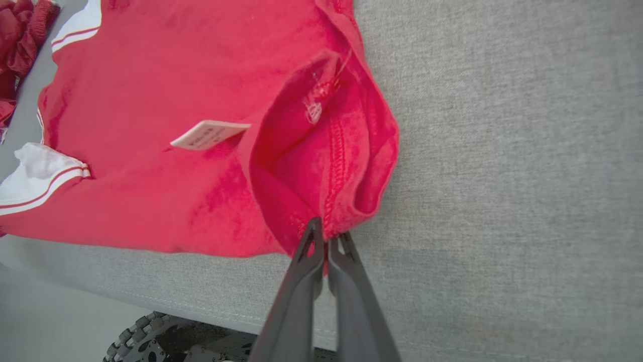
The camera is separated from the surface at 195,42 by 0.18m.
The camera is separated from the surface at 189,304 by 0.18m.
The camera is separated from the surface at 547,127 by 0.10m.
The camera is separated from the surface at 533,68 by 0.10m.
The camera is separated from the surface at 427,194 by 0.11m.
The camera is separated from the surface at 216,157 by 0.16m.
